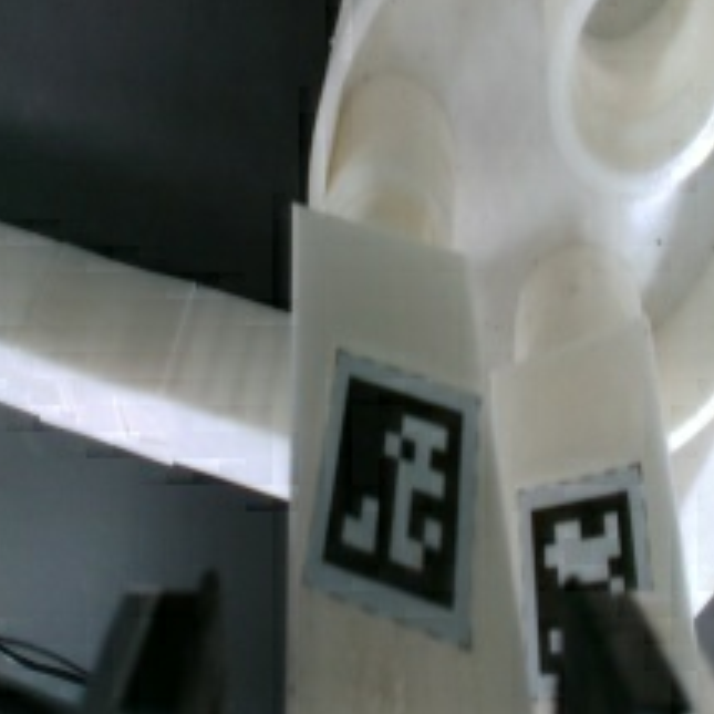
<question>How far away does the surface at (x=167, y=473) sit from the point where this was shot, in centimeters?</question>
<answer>The camera is 24.5 cm from the surface at (x=167, y=473).</answer>
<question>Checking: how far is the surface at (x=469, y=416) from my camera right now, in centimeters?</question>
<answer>8.8 cm from the camera.</answer>
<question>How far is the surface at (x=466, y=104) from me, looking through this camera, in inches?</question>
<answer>It's 5.1 in away.</answer>
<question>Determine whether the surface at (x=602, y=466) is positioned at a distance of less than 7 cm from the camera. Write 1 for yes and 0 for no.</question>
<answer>0</answer>
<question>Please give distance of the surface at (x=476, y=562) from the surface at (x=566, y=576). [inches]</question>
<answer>Roughly 1.7 in.</answer>
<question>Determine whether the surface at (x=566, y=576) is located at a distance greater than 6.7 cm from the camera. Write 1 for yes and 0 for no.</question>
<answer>1</answer>
